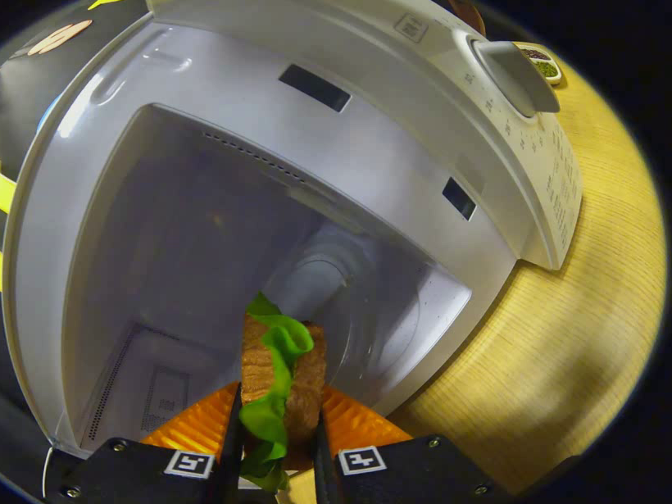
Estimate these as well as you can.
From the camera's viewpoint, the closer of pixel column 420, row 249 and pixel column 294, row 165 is pixel column 294, row 165.
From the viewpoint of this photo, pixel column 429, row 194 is 106 millimeters away.
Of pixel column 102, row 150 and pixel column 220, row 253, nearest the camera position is pixel column 102, row 150.
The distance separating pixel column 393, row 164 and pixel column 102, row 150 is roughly 103 millimeters.
